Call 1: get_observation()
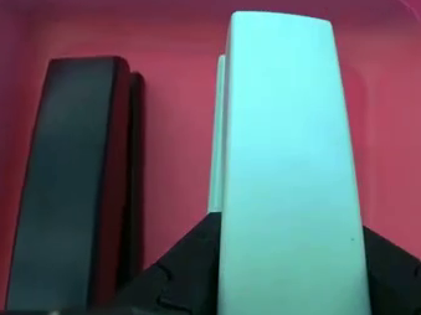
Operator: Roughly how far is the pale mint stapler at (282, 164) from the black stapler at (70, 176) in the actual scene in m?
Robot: 0.089
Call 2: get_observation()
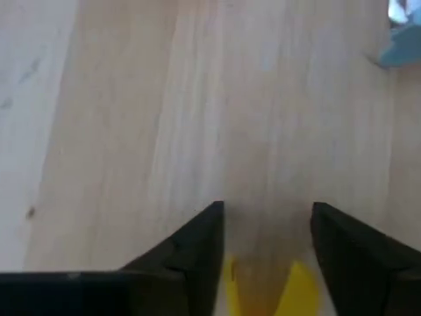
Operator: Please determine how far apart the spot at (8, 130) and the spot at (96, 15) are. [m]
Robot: 0.059
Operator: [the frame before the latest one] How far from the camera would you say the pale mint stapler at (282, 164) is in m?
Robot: 0.085
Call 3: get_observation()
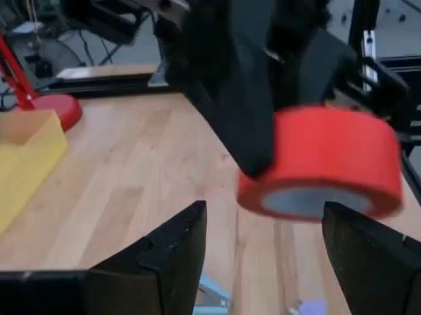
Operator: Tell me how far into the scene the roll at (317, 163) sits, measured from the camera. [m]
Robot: 0.080
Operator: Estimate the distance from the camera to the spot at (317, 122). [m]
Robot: 0.083
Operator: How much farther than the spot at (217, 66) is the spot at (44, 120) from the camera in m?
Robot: 0.406
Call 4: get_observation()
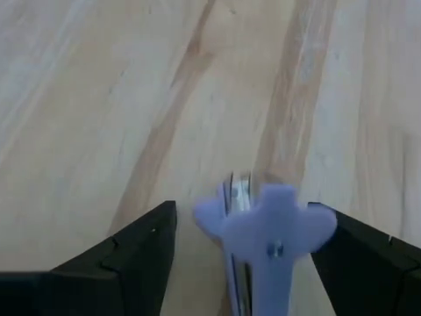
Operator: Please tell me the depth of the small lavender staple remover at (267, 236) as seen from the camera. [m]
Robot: 0.089
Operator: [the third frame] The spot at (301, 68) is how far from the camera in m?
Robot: 0.117
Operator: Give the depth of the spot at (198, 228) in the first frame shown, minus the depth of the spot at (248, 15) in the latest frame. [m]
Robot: -0.035
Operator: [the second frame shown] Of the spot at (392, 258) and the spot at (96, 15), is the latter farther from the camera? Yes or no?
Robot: Yes.
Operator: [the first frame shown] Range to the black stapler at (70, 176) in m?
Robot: 0.145
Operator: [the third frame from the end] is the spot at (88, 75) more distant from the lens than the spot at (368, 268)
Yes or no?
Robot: Yes.
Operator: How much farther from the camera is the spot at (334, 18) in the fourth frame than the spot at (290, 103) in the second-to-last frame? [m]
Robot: 0.032
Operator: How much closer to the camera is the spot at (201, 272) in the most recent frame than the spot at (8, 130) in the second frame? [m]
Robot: 0.030
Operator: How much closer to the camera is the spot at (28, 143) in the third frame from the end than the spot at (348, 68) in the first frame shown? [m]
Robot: 0.074
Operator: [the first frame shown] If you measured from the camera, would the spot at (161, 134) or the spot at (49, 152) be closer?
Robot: spot at (49, 152)
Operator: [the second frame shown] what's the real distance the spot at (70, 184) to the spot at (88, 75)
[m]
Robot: 0.045
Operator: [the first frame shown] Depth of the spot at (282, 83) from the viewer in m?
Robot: 0.095
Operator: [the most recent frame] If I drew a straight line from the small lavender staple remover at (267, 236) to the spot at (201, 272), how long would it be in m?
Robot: 0.025
